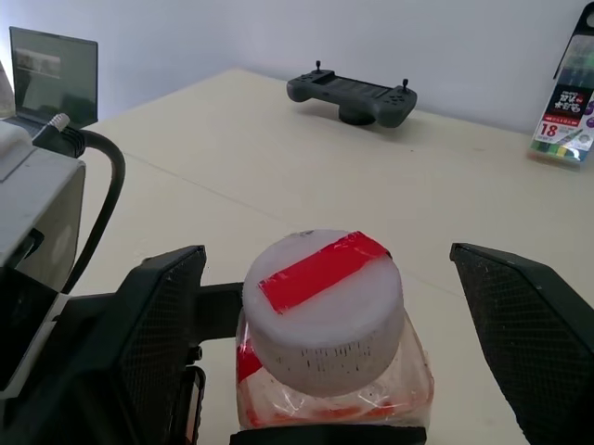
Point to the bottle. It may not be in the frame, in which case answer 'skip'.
(325, 342)
